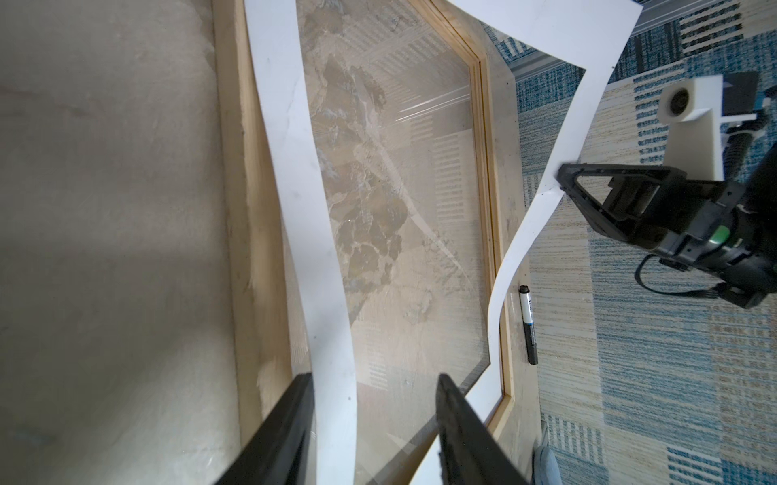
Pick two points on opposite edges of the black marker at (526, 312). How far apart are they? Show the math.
Physical size ≈ 14.8 cm
Edges: (523, 285), (533, 364)
Apparent size = √((533 - 523)² + (364 - 285)²) = 80 px
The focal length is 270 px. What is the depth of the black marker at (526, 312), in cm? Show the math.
Distance = focal length × physical size / apparent size = 270 × 14.8 / 80 = 50.0 cm
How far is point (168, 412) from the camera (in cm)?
9.8
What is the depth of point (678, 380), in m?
0.467
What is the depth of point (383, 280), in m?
0.195
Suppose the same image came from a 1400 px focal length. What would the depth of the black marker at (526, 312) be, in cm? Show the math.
Distance = focal length × physical size / apparent size = 1400 × 14.8 / 80 = 259.0 cm
